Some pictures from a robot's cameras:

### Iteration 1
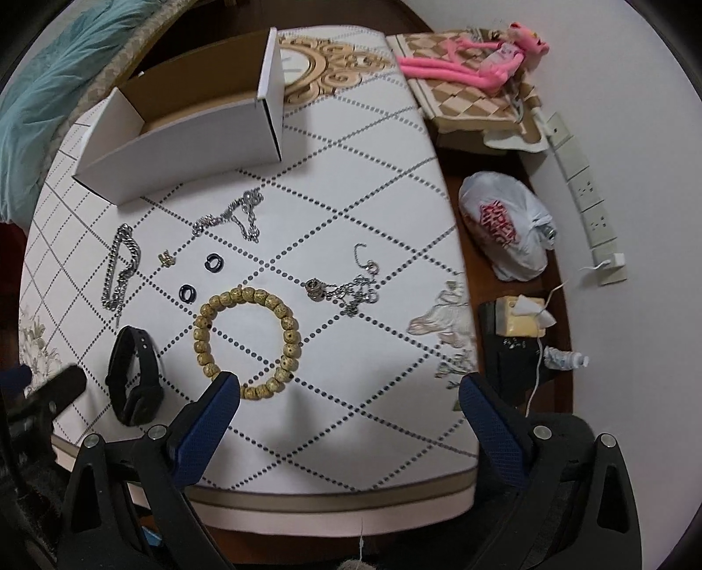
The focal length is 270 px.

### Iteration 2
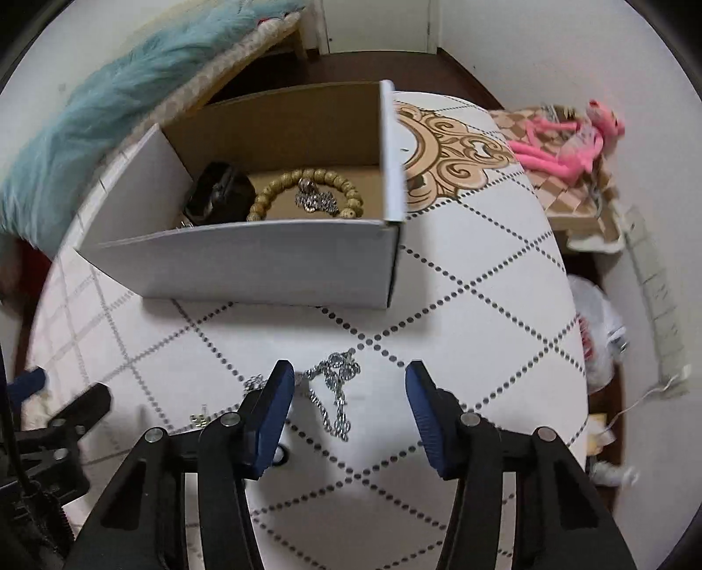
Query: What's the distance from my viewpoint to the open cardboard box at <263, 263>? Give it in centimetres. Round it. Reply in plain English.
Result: I'd estimate 10cm.

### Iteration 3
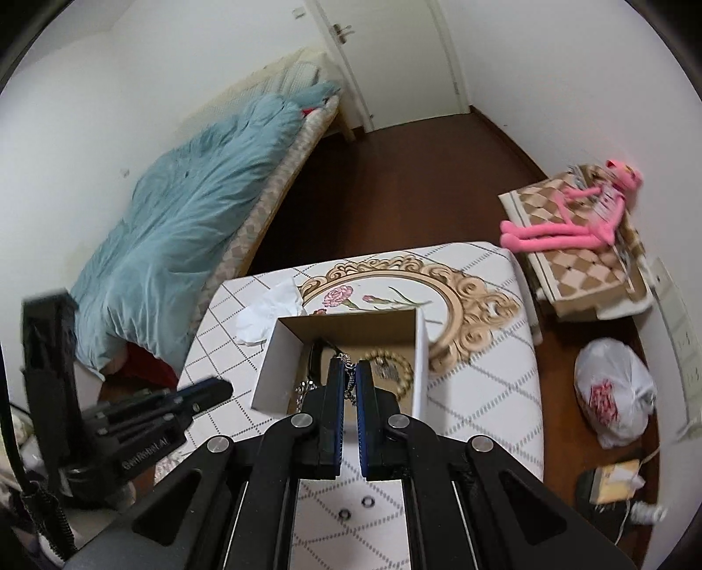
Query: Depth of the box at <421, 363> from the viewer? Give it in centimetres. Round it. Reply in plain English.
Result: It's about 23cm away.
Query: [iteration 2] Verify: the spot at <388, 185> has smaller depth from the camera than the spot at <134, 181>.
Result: Yes.
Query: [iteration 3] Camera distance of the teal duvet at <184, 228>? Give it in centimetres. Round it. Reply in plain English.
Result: I'd estimate 53cm.
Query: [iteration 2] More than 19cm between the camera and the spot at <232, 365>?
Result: No.
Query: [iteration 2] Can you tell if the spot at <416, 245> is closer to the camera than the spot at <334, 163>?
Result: Yes.
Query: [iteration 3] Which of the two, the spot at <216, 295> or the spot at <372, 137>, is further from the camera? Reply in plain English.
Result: That's the spot at <372, 137>.
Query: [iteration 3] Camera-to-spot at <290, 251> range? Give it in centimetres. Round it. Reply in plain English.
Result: Somewhere near 130cm.
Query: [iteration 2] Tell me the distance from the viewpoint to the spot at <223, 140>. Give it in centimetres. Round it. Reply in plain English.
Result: The spot at <223, 140> sits about 16cm away.
